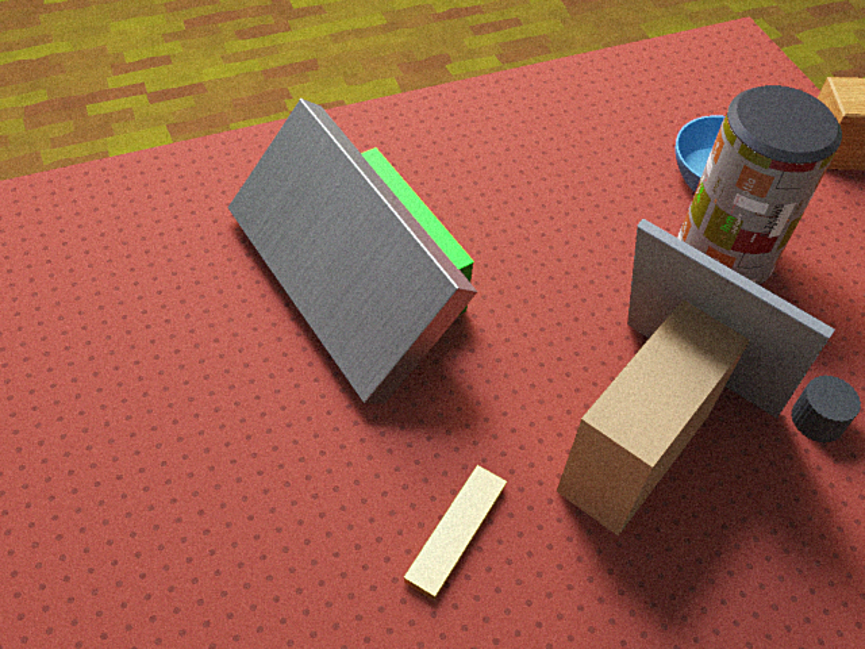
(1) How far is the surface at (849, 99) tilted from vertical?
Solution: 90°
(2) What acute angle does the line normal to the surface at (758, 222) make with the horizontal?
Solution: 0°
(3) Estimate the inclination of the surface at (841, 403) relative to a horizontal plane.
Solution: 0°
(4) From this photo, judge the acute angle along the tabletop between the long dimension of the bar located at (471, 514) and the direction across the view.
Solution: 59°
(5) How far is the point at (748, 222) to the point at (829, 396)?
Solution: 113 millimeters
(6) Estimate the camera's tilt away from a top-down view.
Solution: 37°
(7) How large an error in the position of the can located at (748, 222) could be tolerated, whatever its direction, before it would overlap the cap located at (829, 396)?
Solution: 84 millimeters
